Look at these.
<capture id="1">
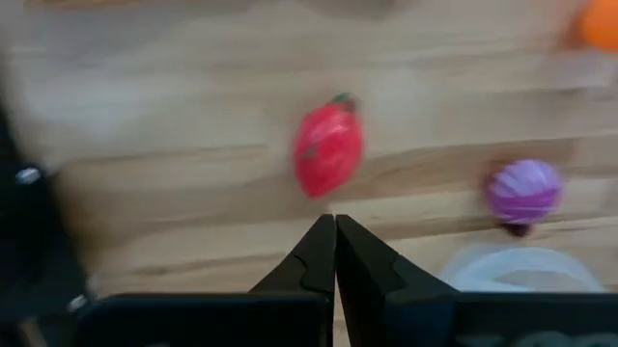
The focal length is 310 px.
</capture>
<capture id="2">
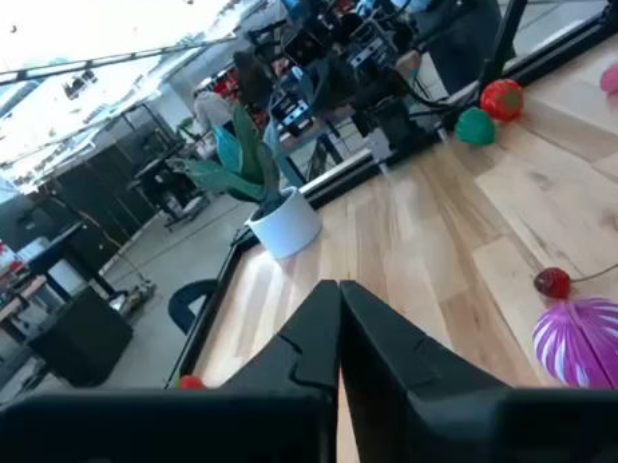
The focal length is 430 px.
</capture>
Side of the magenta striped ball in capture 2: right.
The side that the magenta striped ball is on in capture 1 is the right.
